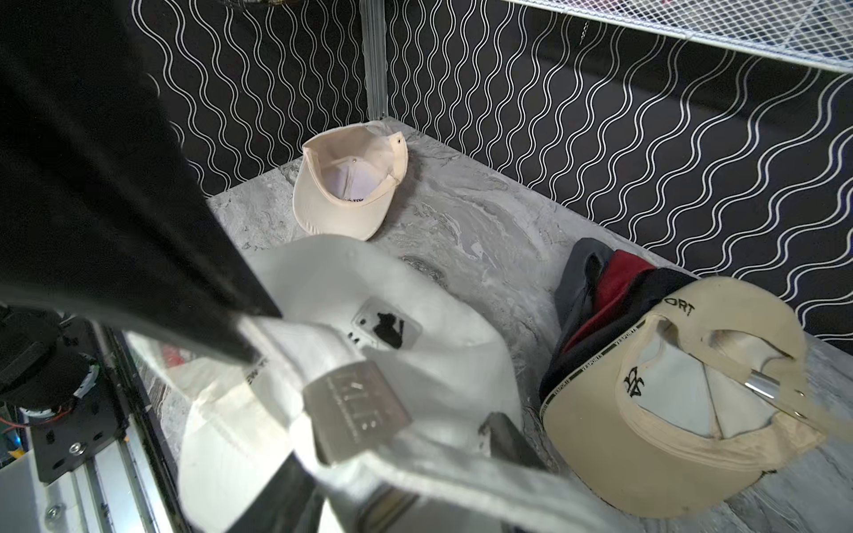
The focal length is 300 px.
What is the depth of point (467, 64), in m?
0.669
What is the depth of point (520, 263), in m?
0.531
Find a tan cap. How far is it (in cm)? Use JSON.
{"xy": [353, 160], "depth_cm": 67.4}
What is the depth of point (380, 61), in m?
0.823
